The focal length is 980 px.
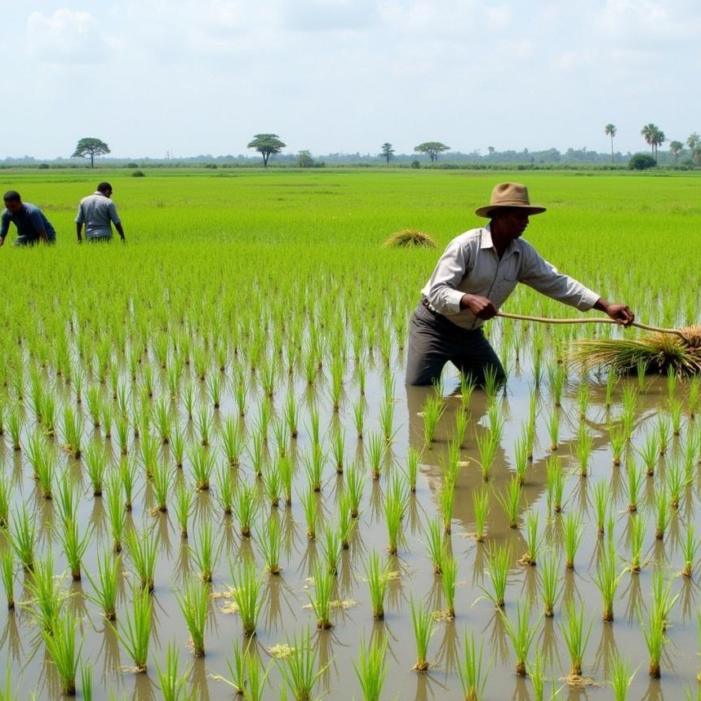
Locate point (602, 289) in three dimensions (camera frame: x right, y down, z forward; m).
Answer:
(2.01, -0.49, 7.77)

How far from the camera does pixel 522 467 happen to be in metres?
3.61

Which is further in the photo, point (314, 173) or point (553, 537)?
point (314, 173)

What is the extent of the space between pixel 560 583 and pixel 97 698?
1.28m

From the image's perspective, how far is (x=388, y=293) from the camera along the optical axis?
26.1ft

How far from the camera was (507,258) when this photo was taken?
4792mm

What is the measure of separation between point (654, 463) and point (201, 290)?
497 centimetres

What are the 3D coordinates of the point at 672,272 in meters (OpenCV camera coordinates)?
(2.79, -0.67, 8.45)

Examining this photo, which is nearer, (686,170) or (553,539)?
(553,539)

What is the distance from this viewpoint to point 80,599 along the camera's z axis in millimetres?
2700

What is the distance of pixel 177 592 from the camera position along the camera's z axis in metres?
2.55

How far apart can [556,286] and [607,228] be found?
8964mm

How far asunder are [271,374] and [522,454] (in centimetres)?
184

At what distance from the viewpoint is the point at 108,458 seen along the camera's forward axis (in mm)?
3983

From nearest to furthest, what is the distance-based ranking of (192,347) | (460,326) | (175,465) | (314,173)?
1. (175,465)
2. (460,326)
3. (192,347)
4. (314,173)

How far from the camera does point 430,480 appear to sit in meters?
3.70

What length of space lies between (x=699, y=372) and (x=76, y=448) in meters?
3.22

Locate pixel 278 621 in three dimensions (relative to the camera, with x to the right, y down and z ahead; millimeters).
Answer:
(-187, 706, 2559)

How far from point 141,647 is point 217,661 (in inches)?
7.3

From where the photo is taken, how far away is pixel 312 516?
3.12 meters

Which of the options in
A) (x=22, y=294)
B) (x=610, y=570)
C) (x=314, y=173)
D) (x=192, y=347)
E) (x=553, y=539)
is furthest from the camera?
(x=314, y=173)

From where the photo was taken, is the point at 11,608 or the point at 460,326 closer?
the point at 11,608

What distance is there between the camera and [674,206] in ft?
63.8
